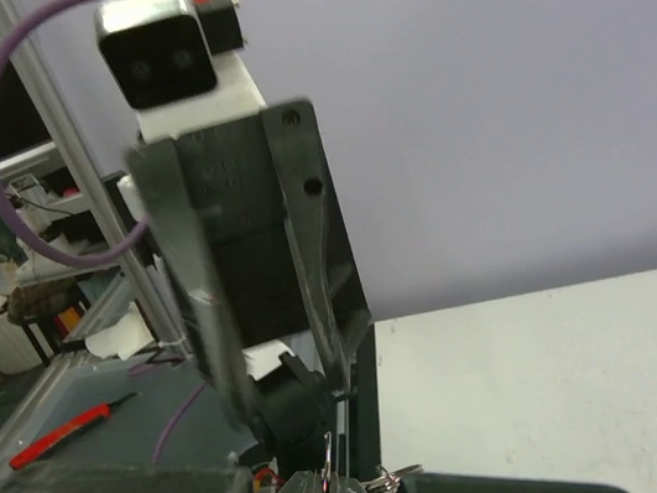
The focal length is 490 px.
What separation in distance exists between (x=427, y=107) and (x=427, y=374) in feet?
1.16

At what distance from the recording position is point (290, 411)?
480mm

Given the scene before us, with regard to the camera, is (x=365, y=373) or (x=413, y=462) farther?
(x=365, y=373)

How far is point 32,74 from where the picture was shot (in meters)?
0.62

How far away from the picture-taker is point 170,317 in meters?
0.81

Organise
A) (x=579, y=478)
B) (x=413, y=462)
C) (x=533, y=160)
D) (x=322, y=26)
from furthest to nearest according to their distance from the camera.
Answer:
(x=533, y=160)
(x=322, y=26)
(x=413, y=462)
(x=579, y=478)

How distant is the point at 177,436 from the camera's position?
0.67m

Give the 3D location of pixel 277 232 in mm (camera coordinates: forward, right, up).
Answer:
(210, -22, 6)

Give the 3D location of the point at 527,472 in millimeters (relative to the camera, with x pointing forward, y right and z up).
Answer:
(488, 202, -229)

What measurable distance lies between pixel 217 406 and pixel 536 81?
621mm

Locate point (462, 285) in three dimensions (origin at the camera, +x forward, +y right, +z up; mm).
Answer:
(768, 210, -62)

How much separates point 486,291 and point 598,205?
203mm

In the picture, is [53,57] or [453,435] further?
[53,57]

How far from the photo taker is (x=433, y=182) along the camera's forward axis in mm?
691

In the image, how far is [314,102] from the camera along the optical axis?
0.65 m

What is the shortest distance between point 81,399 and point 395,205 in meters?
0.62

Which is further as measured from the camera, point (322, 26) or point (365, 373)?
point (365, 373)

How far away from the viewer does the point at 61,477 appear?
4.1 centimetres

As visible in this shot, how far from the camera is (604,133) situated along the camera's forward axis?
645mm

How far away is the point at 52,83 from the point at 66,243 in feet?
2.72

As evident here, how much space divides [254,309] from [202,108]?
9.3 cm

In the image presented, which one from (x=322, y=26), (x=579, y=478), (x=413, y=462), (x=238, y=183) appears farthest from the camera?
(x=322, y=26)

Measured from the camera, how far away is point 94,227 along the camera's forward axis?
134.2 cm
